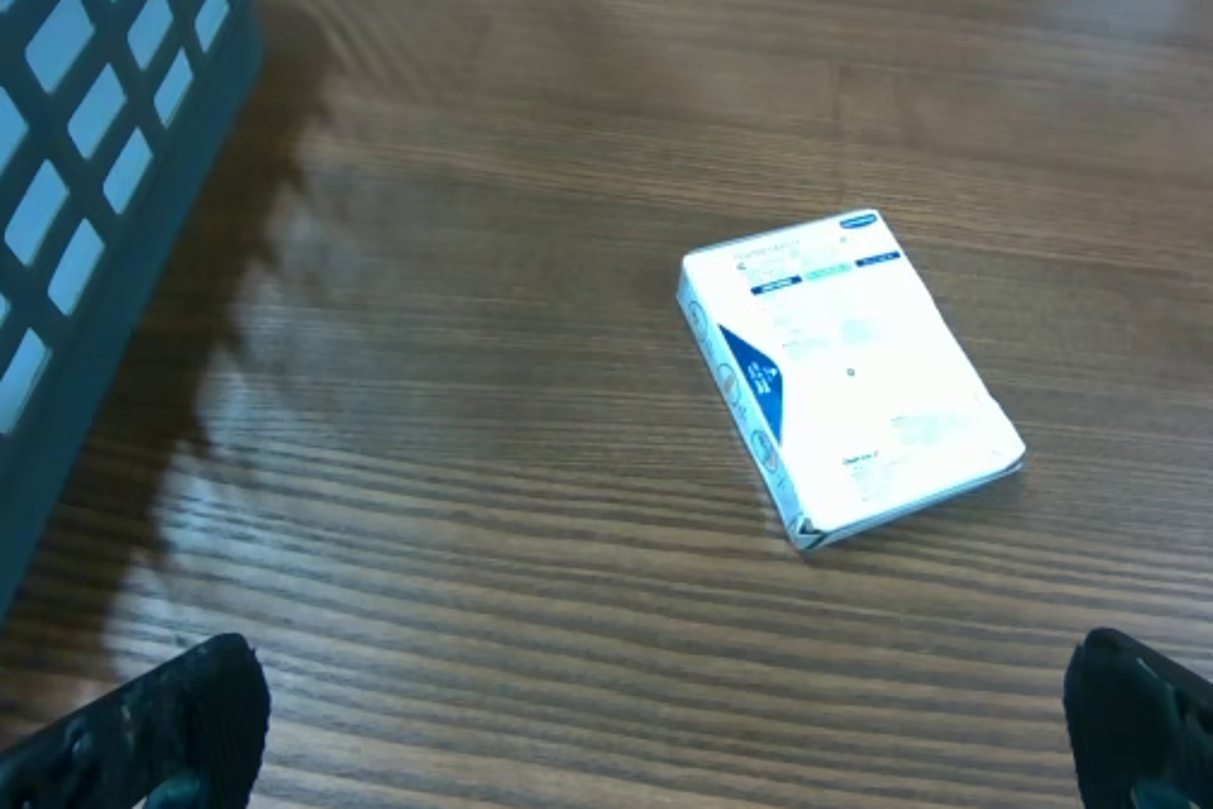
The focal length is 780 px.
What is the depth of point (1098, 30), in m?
0.401
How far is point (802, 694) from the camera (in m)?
0.231
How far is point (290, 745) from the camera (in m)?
0.212
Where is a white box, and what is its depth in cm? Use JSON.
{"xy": [874, 424], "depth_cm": 24.9}
